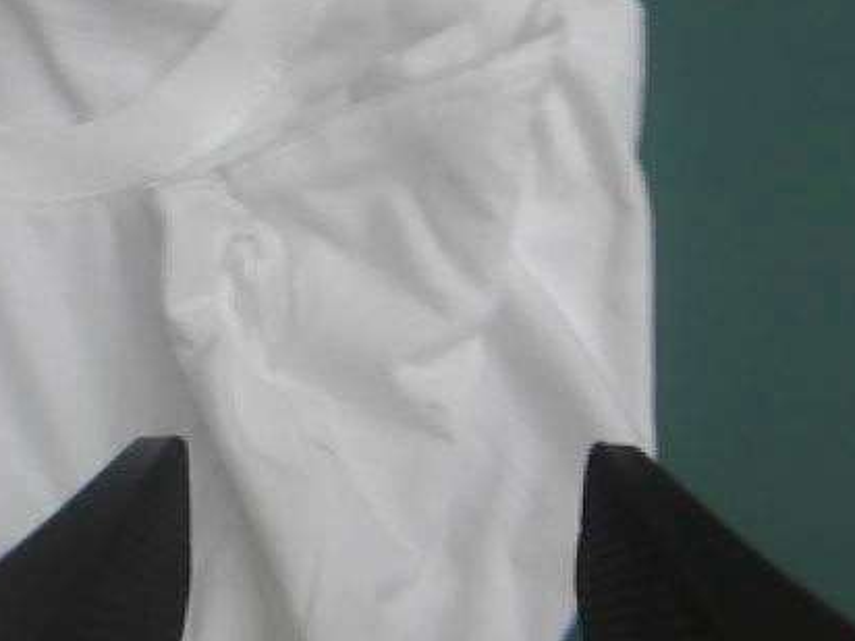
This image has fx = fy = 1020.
What's the distance to the tucked-in sleeve at pixel (397,189) from the camera position? Round it.
Answer: 0.29 m
What two moves in the plane normal to the approach direction would put the TCP in line with the collar at pixel (127,127)? Round it.
Answer: 0.07 m left, 0.00 m up
What is the remaining forward travel for the fingers to reach the collar at pixel (127,127)? Round it.
Answer: 0.18 m
Please check if the fingers are aligned to the tucked-in sleeve at pixel (397,189) within 0.04 m. Answer yes or no.
Answer: Yes
